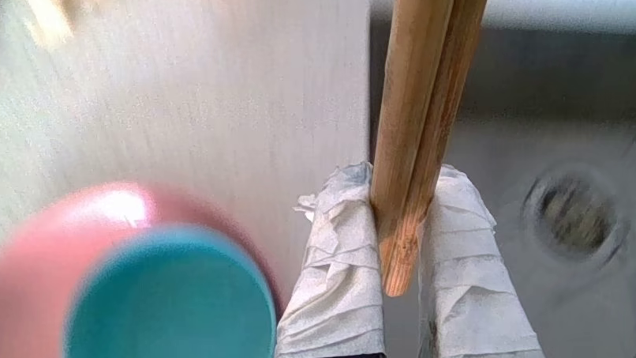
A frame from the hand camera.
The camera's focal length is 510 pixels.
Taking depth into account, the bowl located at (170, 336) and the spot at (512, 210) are 43.5 centimetres apart.
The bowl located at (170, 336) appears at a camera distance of 31.8 centimetres.
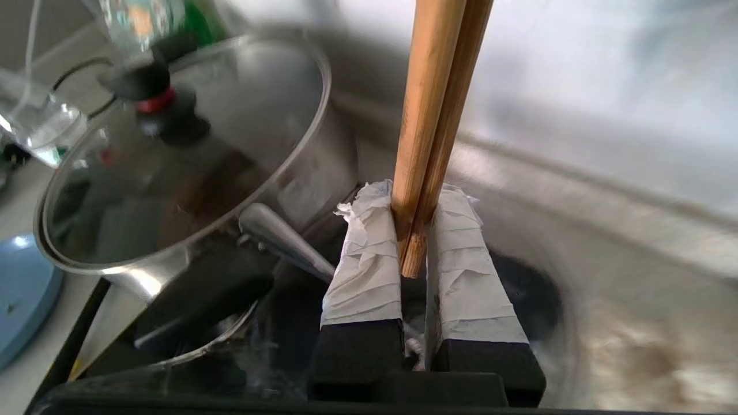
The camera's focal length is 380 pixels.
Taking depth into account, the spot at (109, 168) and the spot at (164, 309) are 20.1 centimetres apart.
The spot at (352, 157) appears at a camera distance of 35.0 centimetres.
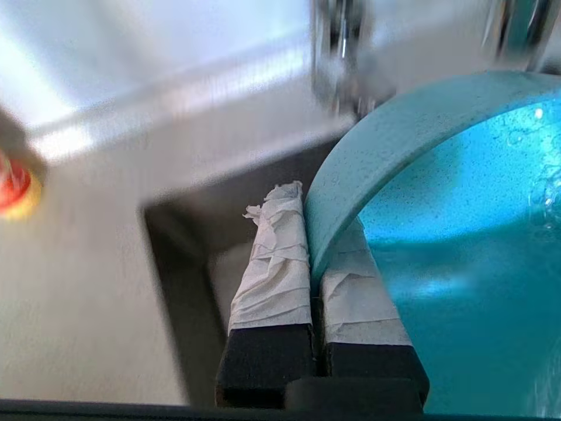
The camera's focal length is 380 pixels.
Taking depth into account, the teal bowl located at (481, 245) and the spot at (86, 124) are 42.5 centimetres apart.
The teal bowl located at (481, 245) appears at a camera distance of 17.2 centimetres.
